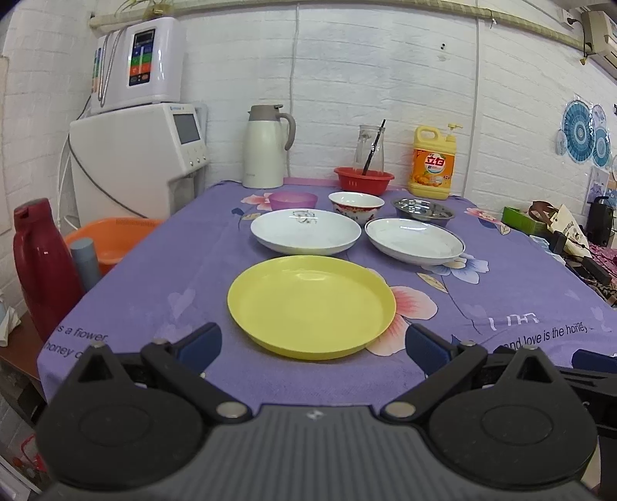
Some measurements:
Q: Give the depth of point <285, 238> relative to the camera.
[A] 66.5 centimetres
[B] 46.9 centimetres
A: B
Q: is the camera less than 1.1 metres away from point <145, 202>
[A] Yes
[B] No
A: A
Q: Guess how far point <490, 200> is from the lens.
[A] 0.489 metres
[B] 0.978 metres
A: B
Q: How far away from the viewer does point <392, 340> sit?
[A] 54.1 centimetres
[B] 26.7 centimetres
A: B
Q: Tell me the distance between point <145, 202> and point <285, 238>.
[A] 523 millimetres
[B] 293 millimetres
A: A
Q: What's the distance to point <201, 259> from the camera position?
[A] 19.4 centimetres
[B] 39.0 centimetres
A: B
